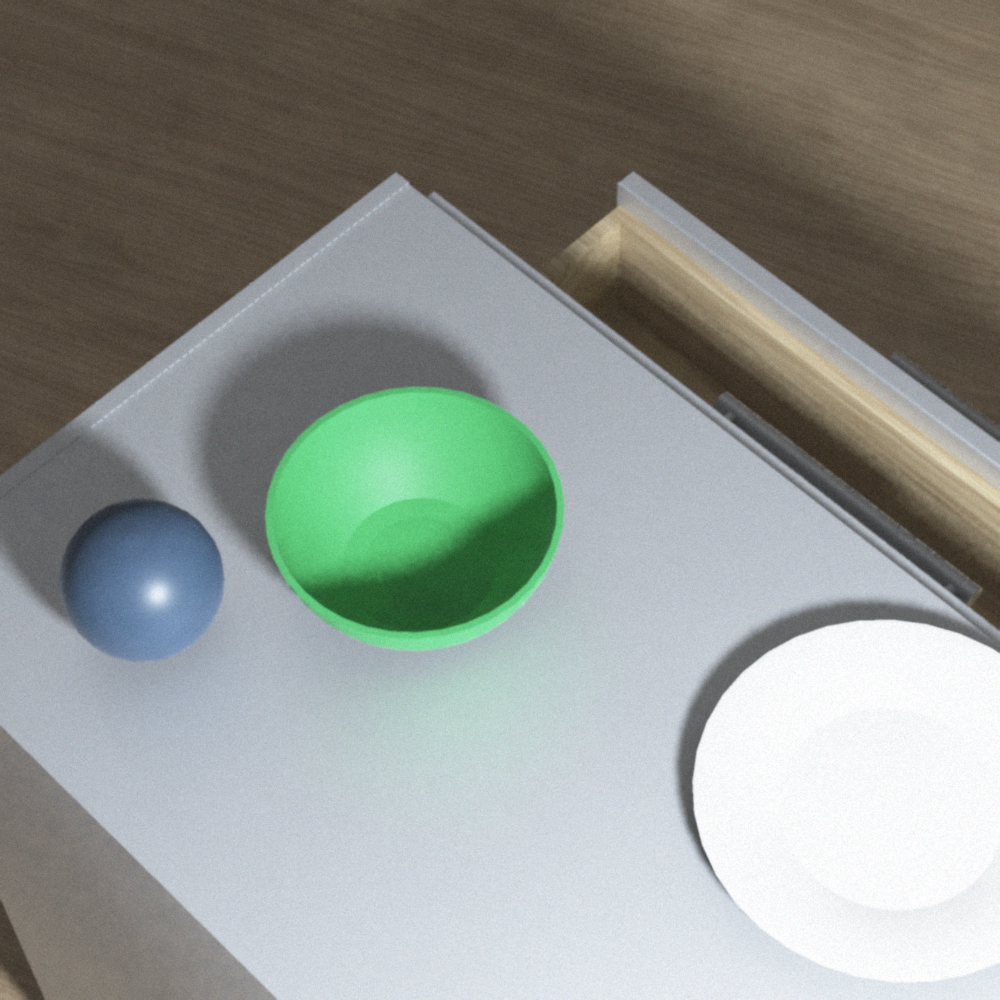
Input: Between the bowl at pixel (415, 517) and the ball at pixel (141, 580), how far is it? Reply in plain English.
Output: Roughly 5.4 inches.
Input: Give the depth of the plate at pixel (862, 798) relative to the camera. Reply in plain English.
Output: Maybe 41.5 inches.
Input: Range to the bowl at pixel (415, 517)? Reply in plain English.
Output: 44.5 inches from the camera.
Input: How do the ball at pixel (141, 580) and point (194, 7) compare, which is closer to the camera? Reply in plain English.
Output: The closer one is the ball at pixel (141, 580).
